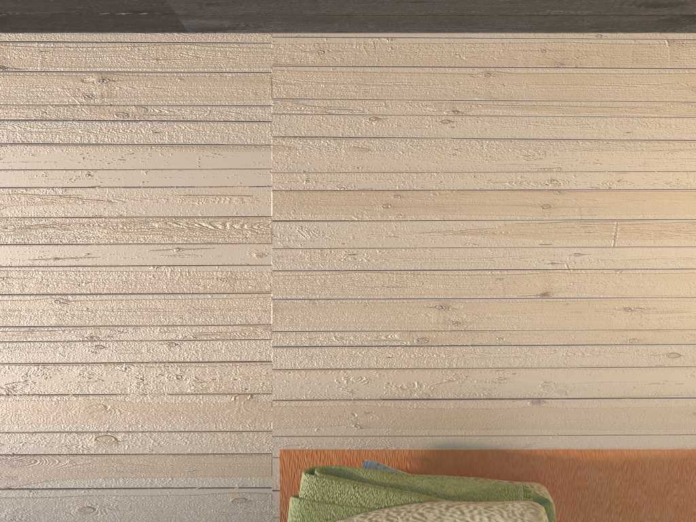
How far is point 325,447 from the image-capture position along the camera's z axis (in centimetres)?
91

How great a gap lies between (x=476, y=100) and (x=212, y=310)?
51cm

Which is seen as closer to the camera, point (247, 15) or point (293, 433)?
point (247, 15)

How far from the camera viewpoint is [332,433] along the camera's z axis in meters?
0.91

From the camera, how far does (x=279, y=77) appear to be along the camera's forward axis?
0.91m

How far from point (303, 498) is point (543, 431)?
0.38 m

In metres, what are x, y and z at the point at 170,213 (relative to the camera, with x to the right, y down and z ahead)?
(-0.27, -0.07, 0.91)

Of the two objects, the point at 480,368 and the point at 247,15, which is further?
the point at 480,368

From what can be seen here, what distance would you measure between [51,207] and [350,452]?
0.58 metres

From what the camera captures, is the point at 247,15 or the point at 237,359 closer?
the point at 247,15

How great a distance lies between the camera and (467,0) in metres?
0.79

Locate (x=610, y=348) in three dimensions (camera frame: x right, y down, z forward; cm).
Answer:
(40, 13, 91)

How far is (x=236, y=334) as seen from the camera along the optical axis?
911mm

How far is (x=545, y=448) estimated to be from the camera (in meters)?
0.91

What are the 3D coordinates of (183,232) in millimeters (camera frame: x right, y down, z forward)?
(-248, -43, 911)

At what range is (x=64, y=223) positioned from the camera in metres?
0.91

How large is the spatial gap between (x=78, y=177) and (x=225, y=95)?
0.25 meters

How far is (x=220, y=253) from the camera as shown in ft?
2.99

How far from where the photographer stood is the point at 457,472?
0.91 meters

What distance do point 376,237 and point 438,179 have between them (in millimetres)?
129

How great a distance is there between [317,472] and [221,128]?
0.52m
